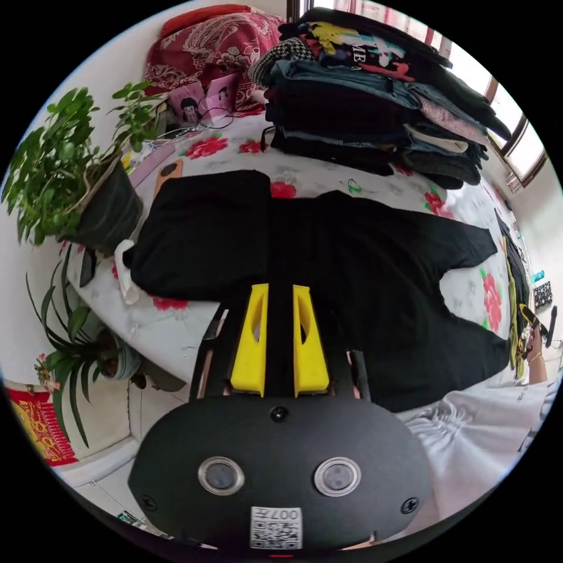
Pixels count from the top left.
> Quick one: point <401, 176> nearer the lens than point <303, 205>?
No
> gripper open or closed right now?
Open, jaws apart
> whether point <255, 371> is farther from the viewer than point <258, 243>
No
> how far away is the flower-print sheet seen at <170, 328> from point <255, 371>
0.222 m
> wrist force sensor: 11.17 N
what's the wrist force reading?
The wrist force sensor reads 11.17 N.
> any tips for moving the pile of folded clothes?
Support from below, keep it level
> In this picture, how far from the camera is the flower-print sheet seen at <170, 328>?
0.216 m
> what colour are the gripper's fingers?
The gripper's fingers are yellow.
